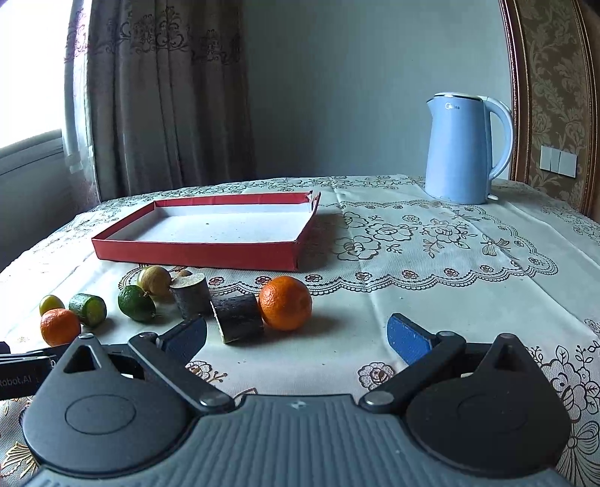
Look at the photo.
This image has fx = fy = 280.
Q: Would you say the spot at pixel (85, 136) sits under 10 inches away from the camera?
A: no
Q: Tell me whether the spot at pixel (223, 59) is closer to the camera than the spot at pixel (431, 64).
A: no
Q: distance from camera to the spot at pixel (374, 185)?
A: about 24.9 inches
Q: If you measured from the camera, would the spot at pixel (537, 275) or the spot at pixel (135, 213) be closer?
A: the spot at pixel (537, 275)
